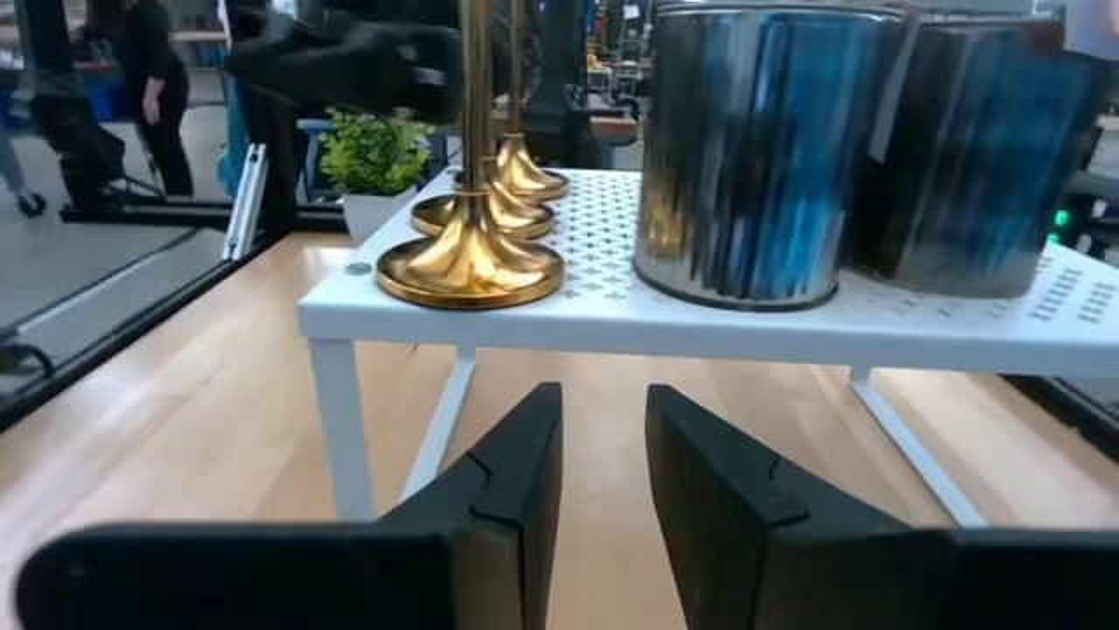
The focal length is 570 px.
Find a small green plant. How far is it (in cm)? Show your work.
Position in the image: (375, 156)
Opposite edges: (325, 150), (427, 159)
Size in pixels = √((427 - 325)² + (159 - 150)²) = 102 px
Real size ≈ 11.1 cm
Depth = focal length × real size / size in pixels = 570 × 11.1 / 102 = 62.0 cm
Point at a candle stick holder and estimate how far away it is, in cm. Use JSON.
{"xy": [464, 270], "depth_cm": 18.3}
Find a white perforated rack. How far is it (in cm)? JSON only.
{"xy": [883, 326], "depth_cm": 18.0}
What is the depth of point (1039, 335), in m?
0.179
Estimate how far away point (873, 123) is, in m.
0.175
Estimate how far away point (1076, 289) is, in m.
0.217
